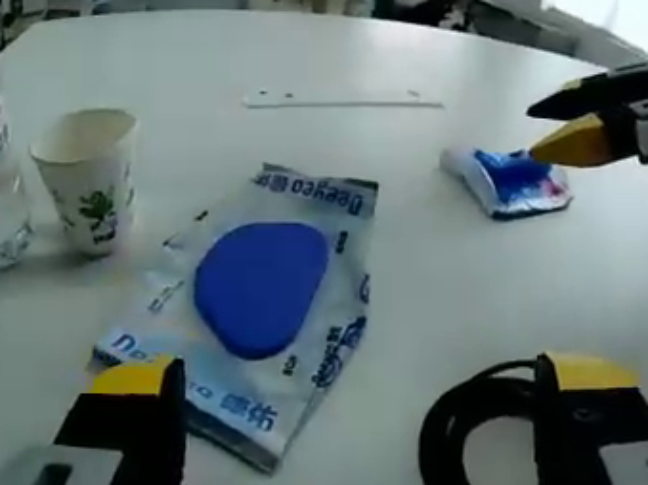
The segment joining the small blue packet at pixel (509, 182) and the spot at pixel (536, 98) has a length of 17.8 inches.
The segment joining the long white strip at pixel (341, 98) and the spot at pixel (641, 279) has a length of 16.7 inches.
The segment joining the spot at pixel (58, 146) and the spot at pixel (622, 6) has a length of 111.3 inches.
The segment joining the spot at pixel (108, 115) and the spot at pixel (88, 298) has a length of 4.7 inches.
